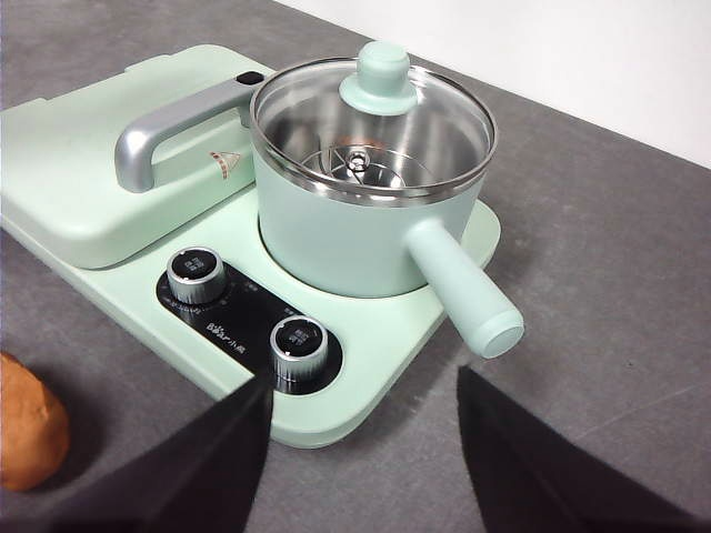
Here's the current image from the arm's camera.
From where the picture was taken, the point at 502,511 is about 9.3 cm away.
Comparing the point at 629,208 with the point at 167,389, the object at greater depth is the point at 629,208.
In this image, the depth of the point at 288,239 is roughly 32.2 cm.
